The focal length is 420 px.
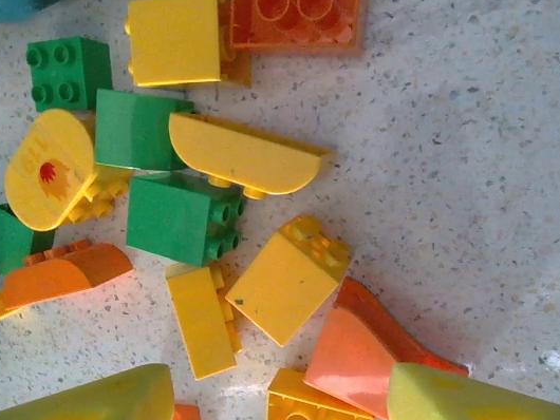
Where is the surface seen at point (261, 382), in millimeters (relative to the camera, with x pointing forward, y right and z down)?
(209, -10, 89)

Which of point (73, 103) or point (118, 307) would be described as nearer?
point (73, 103)

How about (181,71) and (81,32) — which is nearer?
(181,71)

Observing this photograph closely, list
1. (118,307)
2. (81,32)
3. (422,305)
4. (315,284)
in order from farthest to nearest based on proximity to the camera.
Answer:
(118,307) > (81,32) > (422,305) > (315,284)

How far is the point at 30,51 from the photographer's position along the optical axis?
0.19 metres

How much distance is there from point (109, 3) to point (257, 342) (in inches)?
7.07

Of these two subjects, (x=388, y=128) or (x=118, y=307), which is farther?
(x=118, y=307)

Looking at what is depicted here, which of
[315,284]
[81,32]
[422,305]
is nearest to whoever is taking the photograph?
[315,284]

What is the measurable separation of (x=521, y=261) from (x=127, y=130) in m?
0.17

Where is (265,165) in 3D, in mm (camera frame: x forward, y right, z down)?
(155, -5, -17)

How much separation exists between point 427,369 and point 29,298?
0.20 metres

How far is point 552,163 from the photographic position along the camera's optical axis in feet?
0.51

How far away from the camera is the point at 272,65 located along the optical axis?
0.590 feet

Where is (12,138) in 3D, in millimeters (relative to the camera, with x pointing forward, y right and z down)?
(232, -152, -40)

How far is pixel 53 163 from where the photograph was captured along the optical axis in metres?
0.19

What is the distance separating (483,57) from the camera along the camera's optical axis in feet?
0.51

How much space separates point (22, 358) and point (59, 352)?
0.03m

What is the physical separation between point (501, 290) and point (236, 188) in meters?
0.12

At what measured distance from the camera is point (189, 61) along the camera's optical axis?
158 millimetres

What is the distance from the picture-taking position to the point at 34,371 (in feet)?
0.86

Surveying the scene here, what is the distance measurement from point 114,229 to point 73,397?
0.16 meters

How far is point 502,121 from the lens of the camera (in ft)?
0.52

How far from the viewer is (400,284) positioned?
179mm
